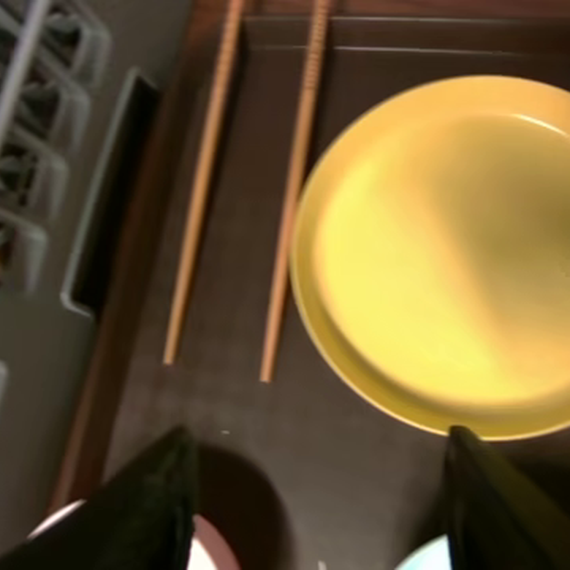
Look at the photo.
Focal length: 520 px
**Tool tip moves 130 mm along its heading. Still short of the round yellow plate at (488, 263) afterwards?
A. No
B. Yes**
B

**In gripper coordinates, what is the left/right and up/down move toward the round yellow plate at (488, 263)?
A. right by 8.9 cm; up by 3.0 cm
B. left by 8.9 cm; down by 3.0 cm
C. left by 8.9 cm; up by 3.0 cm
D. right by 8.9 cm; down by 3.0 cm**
D

